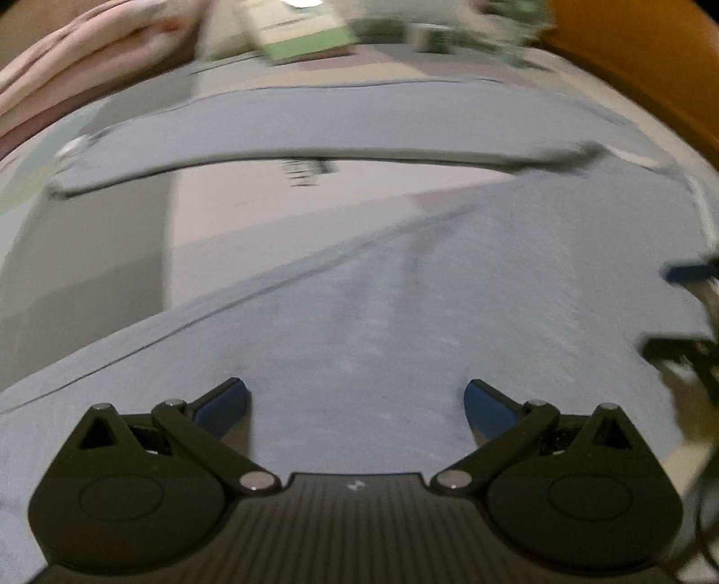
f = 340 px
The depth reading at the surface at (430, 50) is 504mm.
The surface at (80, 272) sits 192mm from the camera.
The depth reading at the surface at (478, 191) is 230mm.
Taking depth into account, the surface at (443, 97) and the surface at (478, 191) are 212mm apart.
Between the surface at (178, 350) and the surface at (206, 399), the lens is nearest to the surface at (206, 399).
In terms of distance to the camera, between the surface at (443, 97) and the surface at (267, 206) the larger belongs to the surface at (443, 97).
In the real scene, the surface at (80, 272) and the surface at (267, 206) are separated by 159mm, point to point.
